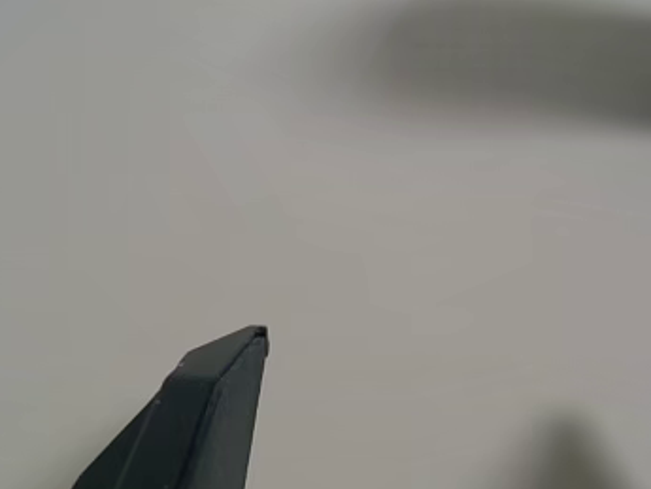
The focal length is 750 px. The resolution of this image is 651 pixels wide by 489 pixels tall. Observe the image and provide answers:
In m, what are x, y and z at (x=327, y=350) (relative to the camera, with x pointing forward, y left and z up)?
(0.186, -0.001, -0.027)

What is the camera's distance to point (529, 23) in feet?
0.919

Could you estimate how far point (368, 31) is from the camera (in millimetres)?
304

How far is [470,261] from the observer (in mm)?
196

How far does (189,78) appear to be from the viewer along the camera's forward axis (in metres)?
0.311

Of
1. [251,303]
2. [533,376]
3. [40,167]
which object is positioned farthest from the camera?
[40,167]

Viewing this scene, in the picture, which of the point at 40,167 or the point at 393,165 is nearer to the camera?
the point at 393,165

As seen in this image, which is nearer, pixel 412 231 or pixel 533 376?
pixel 533 376

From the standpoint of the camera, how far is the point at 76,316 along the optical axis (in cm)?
22.1

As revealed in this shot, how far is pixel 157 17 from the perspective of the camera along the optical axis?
0.363 m

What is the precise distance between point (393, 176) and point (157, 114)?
110 mm

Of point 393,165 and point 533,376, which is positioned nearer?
point 533,376

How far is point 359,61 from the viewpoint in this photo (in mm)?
289

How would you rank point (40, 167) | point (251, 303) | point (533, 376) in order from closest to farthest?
point (533, 376) → point (251, 303) → point (40, 167)

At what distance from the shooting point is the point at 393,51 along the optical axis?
0.288 m

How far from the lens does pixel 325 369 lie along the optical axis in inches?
7.15

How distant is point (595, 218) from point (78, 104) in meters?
0.215

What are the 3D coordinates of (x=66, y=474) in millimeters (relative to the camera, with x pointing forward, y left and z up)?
(178, 61, -55)

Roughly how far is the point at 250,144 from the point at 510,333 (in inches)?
4.99

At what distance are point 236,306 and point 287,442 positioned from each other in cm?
5.0

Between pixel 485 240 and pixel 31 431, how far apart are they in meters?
0.128

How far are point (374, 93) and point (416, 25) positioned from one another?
4.8 centimetres

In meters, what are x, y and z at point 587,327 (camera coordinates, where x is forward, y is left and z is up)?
(0.170, -0.062, -0.020)
